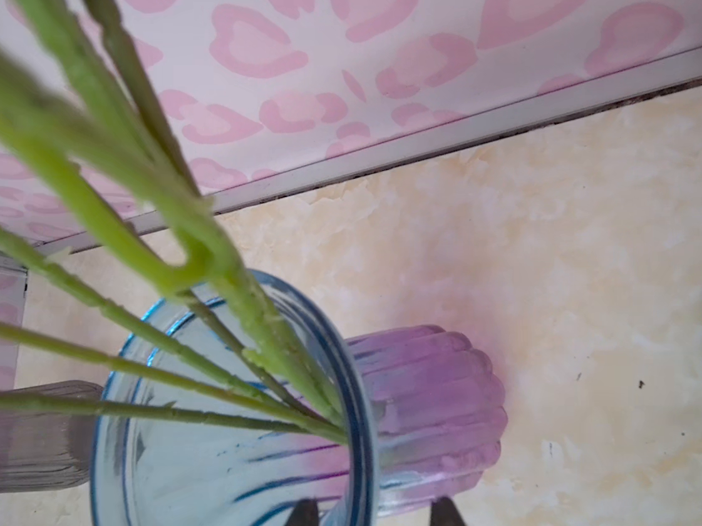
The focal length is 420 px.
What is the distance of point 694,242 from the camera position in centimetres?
25.2

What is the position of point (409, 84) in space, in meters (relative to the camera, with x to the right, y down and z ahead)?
(0.046, -0.127, 0.328)

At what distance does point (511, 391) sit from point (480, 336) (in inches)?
1.62

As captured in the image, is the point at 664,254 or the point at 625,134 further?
the point at 625,134

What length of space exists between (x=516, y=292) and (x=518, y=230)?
0.043 metres

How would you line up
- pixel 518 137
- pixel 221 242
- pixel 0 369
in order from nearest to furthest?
pixel 221 242
pixel 518 137
pixel 0 369

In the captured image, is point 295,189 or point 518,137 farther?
point 295,189

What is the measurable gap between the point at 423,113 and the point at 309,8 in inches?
5.15

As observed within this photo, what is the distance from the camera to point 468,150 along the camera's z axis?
336 mm

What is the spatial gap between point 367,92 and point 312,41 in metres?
0.062

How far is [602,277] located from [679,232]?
0.050 meters

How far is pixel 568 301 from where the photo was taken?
27.7cm

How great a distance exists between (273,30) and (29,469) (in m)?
0.421

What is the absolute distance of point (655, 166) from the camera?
27.1 cm

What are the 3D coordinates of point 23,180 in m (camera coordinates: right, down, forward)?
(-0.342, -0.080, 0.463)

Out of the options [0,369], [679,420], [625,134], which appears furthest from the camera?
[0,369]

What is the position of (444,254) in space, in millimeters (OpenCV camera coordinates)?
(74, -5, 326)

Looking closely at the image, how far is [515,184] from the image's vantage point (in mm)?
312

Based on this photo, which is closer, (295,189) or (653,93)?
(653,93)

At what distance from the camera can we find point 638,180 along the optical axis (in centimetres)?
27.4

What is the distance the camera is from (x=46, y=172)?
0.229ft

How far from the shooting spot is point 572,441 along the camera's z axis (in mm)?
259

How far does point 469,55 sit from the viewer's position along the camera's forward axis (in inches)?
11.78
